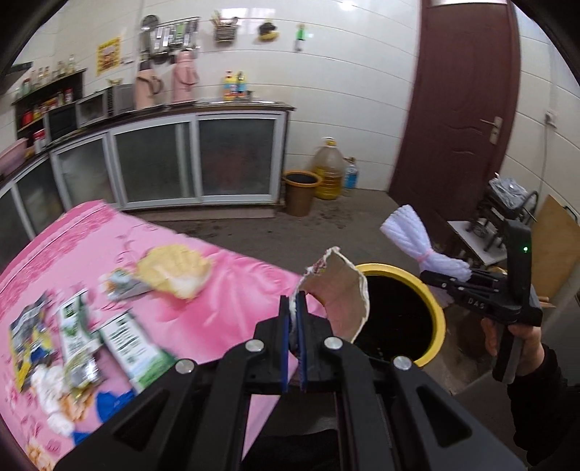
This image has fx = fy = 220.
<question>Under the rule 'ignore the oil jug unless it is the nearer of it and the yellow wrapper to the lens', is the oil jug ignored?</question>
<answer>Yes.</answer>
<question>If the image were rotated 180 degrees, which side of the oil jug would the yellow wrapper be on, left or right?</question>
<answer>Right.</answer>
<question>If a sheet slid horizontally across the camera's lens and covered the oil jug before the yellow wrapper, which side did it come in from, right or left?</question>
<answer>Right.</answer>
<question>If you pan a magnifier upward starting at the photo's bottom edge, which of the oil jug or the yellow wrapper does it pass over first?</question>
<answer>The yellow wrapper.</answer>
